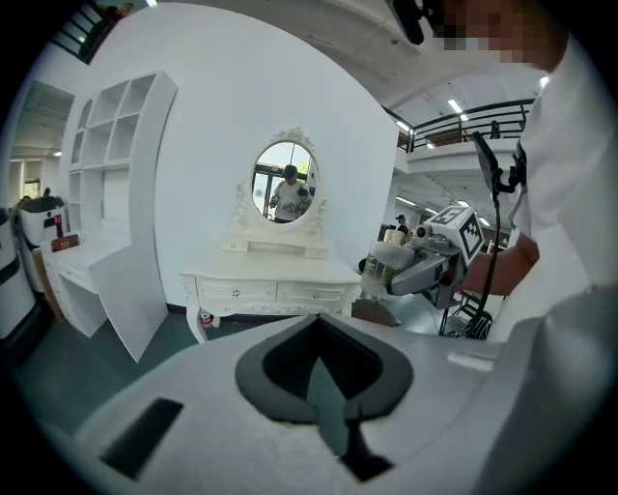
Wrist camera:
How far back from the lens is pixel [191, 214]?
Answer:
Estimated at 929 millimetres.
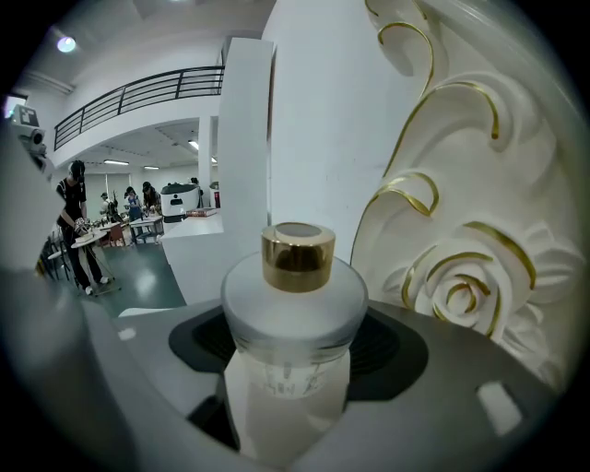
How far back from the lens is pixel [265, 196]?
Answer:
Estimated at 766 millimetres.
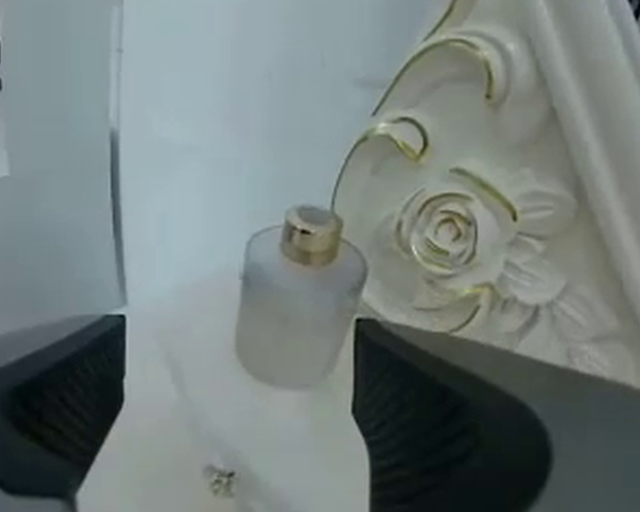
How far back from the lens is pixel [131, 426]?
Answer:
Estimated at 263 millimetres.
